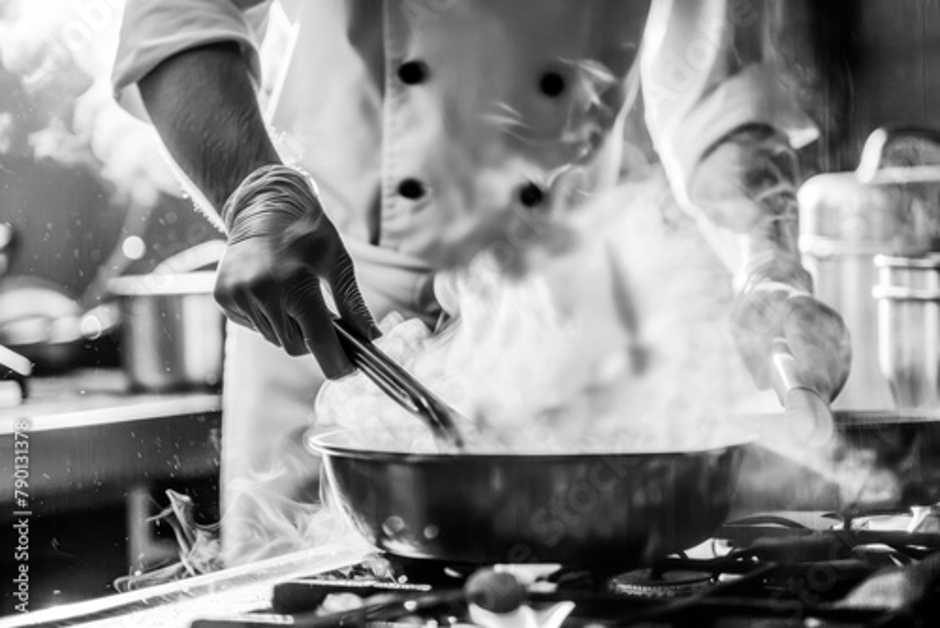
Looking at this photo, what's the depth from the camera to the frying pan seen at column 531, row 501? Around 1.22 meters.
